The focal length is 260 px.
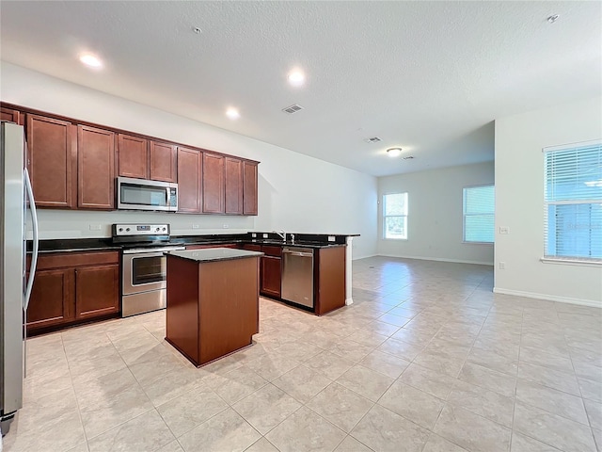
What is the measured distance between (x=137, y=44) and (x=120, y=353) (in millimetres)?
3035

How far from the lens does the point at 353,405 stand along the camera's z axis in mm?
1709

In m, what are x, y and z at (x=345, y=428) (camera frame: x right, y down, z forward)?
(0.26, 1.19, 1.51)

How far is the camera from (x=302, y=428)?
1.51 m

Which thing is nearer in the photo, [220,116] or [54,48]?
[54,48]

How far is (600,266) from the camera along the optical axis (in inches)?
148

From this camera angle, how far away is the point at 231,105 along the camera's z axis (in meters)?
4.00

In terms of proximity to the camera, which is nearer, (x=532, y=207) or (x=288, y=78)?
(x=288, y=78)

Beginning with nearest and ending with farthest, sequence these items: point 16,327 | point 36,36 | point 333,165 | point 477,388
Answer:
1. point 16,327
2. point 477,388
3. point 36,36
4. point 333,165

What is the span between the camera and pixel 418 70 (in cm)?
304

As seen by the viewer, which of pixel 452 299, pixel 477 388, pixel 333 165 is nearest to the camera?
pixel 477 388

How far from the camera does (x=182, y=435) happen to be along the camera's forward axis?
1455 millimetres

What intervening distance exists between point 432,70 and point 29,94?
482cm

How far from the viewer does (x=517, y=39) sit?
2516 millimetres

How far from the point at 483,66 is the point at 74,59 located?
4.63 metres

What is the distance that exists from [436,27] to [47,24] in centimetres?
359

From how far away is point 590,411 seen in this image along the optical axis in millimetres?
1672

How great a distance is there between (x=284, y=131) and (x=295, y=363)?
4243 millimetres

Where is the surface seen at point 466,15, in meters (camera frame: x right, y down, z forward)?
(1.44, -1.83, 2.23)

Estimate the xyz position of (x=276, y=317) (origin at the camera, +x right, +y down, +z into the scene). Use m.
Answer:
(-0.32, 1.19, 3.33)

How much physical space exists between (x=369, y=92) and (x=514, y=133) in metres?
2.85

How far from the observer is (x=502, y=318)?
3.28m

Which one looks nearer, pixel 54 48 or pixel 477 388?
pixel 477 388
